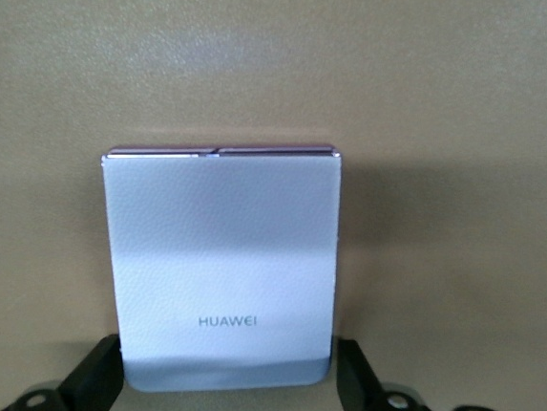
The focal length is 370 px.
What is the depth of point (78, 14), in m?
0.118
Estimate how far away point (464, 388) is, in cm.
15.4
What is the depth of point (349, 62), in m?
0.123
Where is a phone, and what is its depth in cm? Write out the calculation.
Location: (222, 261)
Edge pixels: (113, 270), (335, 268)
Size in pixels = √((335 − 113)² + (270 − 268)²) = 222 px
Real size ≈ 7.6 cm
Depth = focal length × real size ÷ size in pixels = 370 × 7.6 ÷ 222 = 12.7 cm
